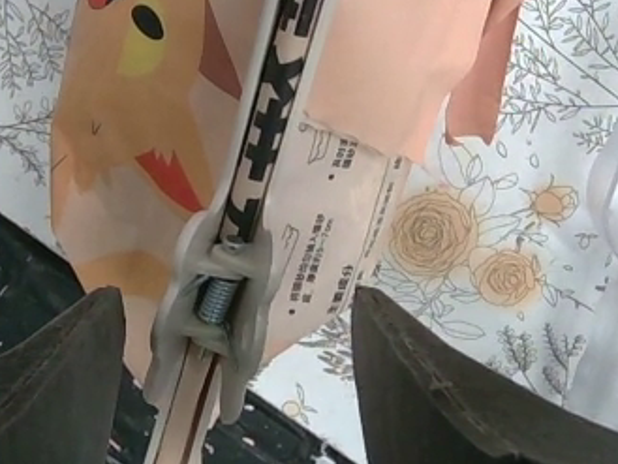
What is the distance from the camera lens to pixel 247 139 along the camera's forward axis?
153 mm

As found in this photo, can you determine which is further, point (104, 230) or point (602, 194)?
point (602, 194)

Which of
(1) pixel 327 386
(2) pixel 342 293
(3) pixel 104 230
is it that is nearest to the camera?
(3) pixel 104 230

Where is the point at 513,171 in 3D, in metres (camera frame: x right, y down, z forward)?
(0.088, -0.026, 0.326)

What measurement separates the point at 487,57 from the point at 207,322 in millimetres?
128

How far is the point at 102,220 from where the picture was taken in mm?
213

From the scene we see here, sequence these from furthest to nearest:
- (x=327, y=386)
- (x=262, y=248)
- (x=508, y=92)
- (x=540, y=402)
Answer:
(x=327, y=386) → (x=508, y=92) → (x=262, y=248) → (x=540, y=402)

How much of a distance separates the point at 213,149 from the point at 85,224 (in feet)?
0.182

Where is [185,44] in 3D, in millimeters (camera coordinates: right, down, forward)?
(-31, -47, 181)

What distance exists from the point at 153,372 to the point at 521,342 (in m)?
0.226

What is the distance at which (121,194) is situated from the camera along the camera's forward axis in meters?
0.207

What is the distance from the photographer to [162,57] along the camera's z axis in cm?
18.6

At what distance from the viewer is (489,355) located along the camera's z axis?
13.86 inches

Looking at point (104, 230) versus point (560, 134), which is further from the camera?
point (560, 134)

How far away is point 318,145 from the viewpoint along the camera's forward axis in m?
0.204

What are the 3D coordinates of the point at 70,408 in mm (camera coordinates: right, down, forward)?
(-36, 27, 110)

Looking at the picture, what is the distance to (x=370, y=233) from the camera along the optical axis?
232 millimetres

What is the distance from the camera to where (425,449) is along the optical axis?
0.098m

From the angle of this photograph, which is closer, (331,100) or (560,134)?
(331,100)

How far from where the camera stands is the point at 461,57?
0.217 metres

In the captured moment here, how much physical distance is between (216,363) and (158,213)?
0.049 m

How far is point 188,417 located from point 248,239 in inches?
2.11

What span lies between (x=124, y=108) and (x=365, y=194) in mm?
75
